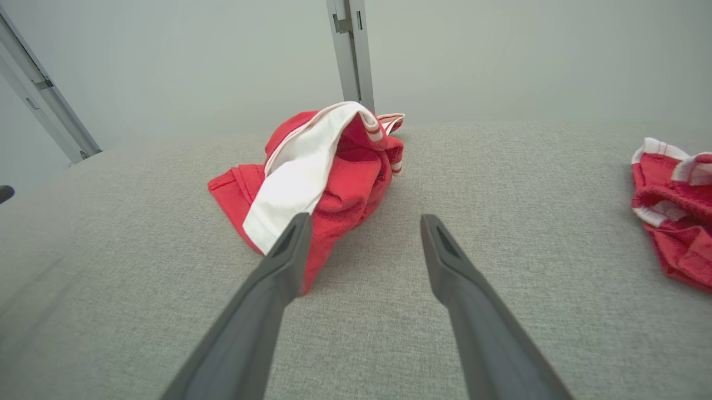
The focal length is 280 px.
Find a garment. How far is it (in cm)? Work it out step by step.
Location: (327, 171)
Endpoints: (250, 246), (371, 112)
Apparent size = √((371 − 250)² + (246 − 112)²) = 181 px
Real size ≈ 12.0 cm
Distance = focal length × real size ÷ apparent size = 280 × 12.0 ÷ 181 = 18.6 cm
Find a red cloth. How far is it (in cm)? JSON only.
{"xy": [367, 157], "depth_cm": 19.2}
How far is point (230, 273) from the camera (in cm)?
21.4
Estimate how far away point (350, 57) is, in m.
0.638
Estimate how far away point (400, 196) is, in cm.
25.7
